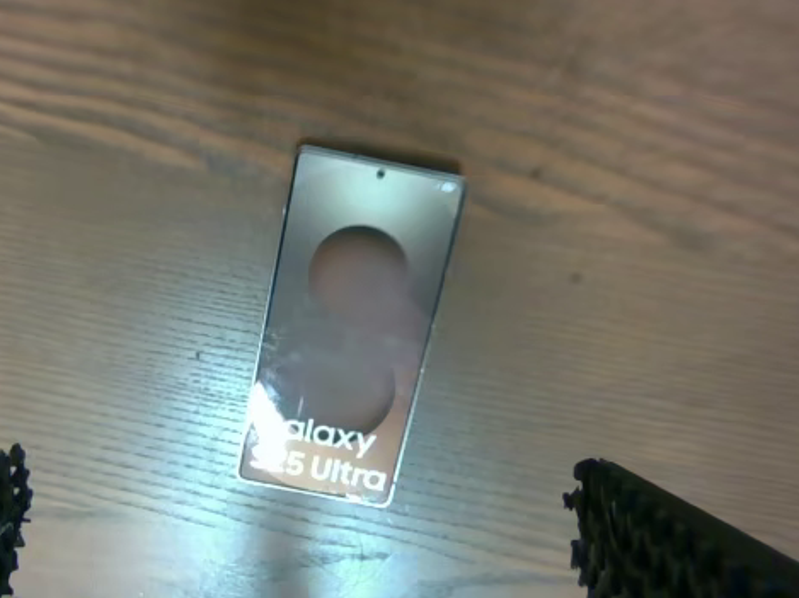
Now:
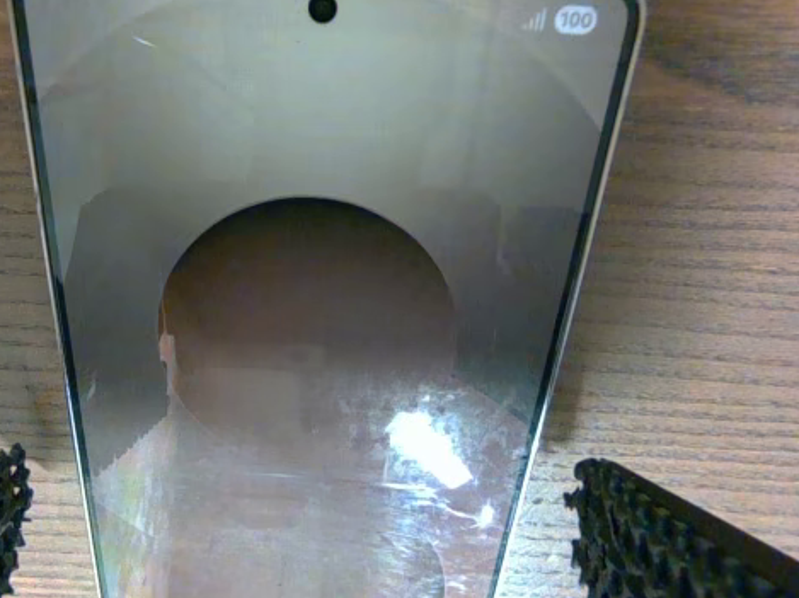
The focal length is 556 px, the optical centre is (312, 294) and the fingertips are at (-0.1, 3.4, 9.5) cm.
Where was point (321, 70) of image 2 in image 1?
[377, 192]
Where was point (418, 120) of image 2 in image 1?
[403, 210]
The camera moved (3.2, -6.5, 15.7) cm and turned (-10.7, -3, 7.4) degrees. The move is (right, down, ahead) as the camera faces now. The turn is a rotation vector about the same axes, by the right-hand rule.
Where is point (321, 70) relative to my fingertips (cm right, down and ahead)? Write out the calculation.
Match in image 1: (377, 192)
Lens distortion: too large to triangulate
Depth by eye ≈ 7.6 cm
Right of the camera = (x − centre x) × depth / focal length = (321 − 312) × 7.6 / 556 = 0.1 cm
Down from the camera = (y − centre y) × depth / focal length = (70 − 294) × 7.6 / 556 = -3.1 cm
Offset = (right, down, depth) − fingertips = (0.1, -3.1, 7.6) − (-0.1, 3.4, 9.5) = (0.2, -6.5, -1.9) cm
If I closed now, would that point be between the fingertips? no
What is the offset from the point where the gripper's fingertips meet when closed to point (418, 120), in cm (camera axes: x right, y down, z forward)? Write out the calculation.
Match in image 1: (403, 210)
Lens distortion: small
Corrected for the turn = (403, 210) rotated by (10.7, 3, -7.4) degrees = (419, 84)
Disparity in y = 84 − 120 = -36 px
Pixels from centre = 84 − 294 = -210 px
Depth = (focal length × move down − pixels from centre × move ahead) / disparity = (556 × (-6.5) − (-210) × 15.7) / (-36) = (-3614 − (-3297)) / (-36) = -317 / (-36) = 8.8 cm
Right of the camera = (x − centre x) × depth / focal length = (418 − 312) × 8.8 / 556 = 1.7 cm
Down from the camera = (y − centre y) × depth / focal length = (120 − 294) × 8.8 / 556 = -2.8 cm
Offset = (right, down, depth) − fingertips = (1.7, -2.8, 8.8) − (-0.1, 3.4, 9.5) = (1.8, -6.2, -0.7) cm
If I closed now, would that point be between the fingertips? no
